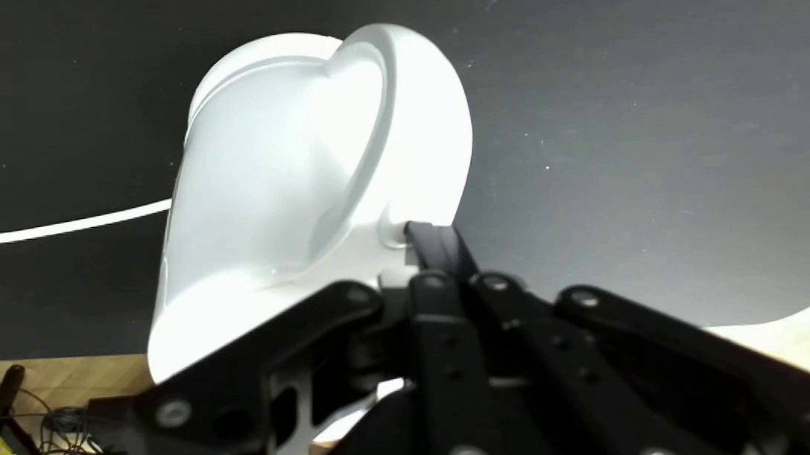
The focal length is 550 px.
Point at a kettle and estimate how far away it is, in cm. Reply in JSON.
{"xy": [328, 141], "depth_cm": 22.8}
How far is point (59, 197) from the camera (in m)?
0.378
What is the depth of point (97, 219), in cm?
39.3
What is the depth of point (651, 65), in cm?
34.5
